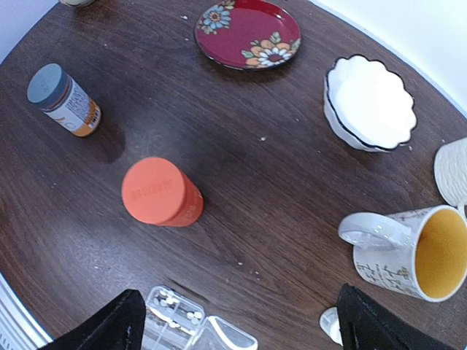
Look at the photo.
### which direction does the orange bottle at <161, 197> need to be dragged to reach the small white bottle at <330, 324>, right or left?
right

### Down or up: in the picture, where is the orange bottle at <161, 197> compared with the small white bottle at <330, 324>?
up

